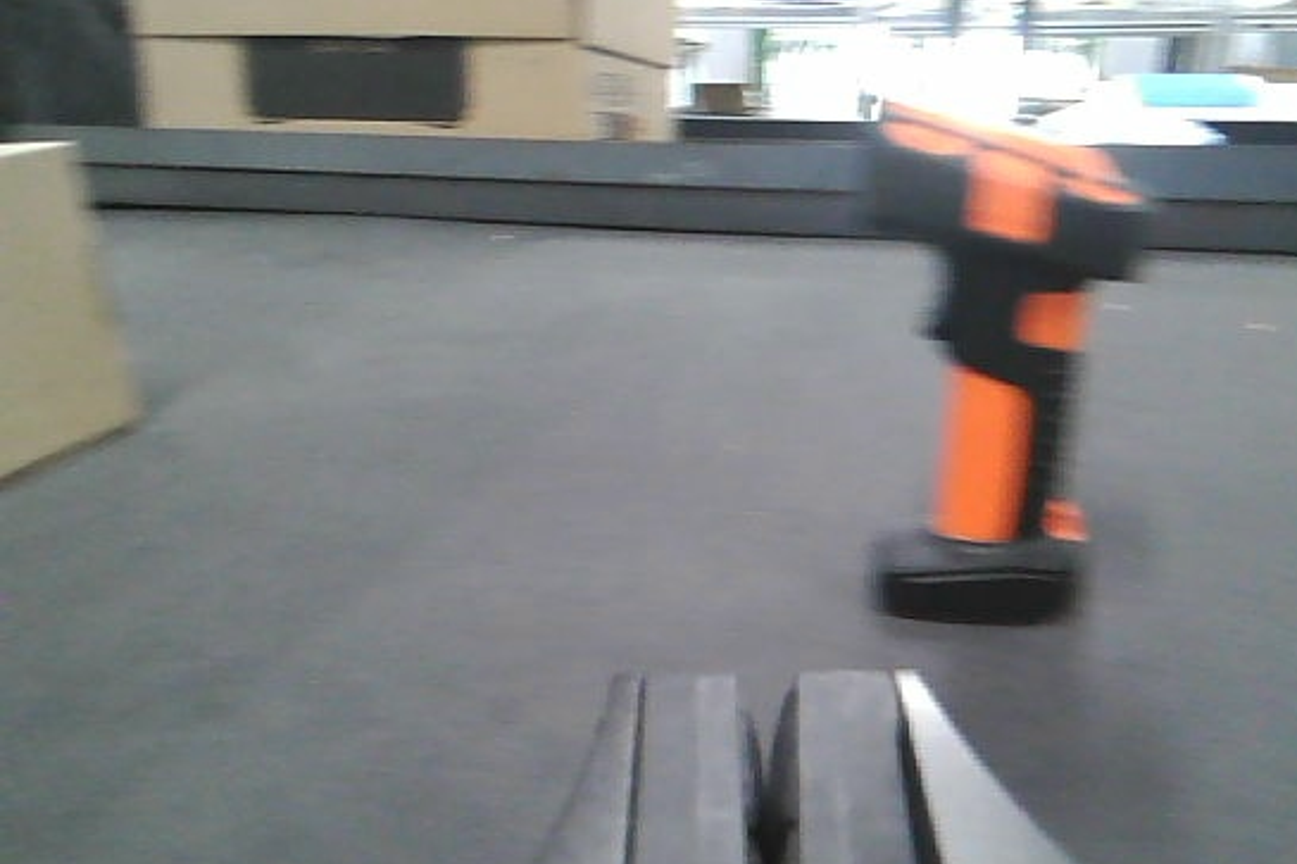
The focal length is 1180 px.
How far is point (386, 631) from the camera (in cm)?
45.2
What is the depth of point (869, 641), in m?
0.435
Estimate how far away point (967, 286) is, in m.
0.411
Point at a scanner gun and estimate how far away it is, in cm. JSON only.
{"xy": [1000, 379], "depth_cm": 42.2}
